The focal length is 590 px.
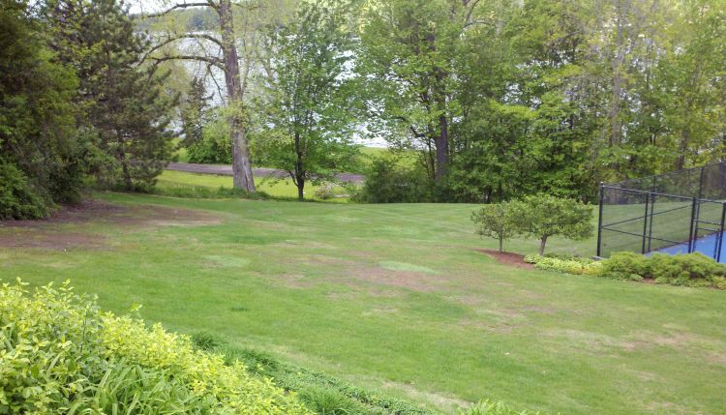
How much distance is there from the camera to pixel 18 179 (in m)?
13.8

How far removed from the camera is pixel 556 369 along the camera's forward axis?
25.0 ft

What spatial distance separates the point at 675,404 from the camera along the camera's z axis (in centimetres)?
683

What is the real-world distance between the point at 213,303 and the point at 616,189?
39.9 ft

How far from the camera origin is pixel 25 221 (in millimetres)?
14023

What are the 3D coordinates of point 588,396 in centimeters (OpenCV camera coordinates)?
(261, 218, 684)

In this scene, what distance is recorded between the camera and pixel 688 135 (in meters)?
32.6

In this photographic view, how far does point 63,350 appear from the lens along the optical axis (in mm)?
3488

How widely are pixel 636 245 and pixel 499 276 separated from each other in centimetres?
601

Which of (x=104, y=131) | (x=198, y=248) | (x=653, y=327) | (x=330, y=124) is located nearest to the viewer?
(x=653, y=327)

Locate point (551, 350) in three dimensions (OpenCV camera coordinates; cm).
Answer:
(266, 203, 836)

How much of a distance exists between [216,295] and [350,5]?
26766 mm

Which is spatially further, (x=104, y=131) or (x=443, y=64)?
(x=443, y=64)

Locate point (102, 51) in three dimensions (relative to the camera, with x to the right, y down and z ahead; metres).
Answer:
(-9.37, -5.60, 21.23)

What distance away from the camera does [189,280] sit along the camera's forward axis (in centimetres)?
1011

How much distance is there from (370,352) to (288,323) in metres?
1.46

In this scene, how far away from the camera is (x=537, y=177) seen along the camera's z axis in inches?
1411

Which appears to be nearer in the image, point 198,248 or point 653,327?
point 653,327

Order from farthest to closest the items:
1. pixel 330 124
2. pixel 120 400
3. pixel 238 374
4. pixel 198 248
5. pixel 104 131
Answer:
pixel 330 124
pixel 104 131
pixel 198 248
pixel 238 374
pixel 120 400

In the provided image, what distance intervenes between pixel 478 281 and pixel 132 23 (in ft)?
54.8

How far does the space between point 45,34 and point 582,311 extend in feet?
60.8

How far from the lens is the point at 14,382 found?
3150 millimetres

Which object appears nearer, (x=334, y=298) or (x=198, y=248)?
(x=334, y=298)
